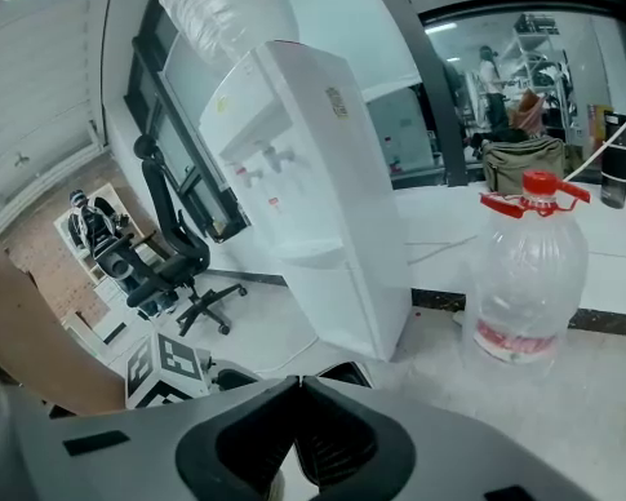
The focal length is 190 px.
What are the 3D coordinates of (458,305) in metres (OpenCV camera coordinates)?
(0.540, 0.184, 0.609)

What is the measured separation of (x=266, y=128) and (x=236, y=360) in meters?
1.001

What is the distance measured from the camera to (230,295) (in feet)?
4.963

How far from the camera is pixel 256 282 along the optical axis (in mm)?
1524

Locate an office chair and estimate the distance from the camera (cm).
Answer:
(173, 267), 95.9 cm

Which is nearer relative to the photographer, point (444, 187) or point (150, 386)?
point (150, 386)

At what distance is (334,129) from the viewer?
33.8cm

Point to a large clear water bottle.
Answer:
[525, 286]

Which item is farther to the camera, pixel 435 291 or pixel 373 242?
pixel 435 291

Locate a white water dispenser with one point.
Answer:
(322, 195)

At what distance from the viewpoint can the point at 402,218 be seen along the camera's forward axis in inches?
24.99

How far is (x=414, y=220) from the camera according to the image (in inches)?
23.45

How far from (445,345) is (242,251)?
137.5 centimetres

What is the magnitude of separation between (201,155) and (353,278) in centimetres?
174.3

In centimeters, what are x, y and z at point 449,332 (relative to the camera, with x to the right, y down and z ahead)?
(49.2, 27.4, 57.7)

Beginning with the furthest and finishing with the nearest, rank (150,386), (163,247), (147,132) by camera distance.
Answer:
(147,132)
(163,247)
(150,386)

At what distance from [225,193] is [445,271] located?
5.659ft

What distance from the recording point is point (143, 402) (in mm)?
109

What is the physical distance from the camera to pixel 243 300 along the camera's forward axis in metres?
1.359

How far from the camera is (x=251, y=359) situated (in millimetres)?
834
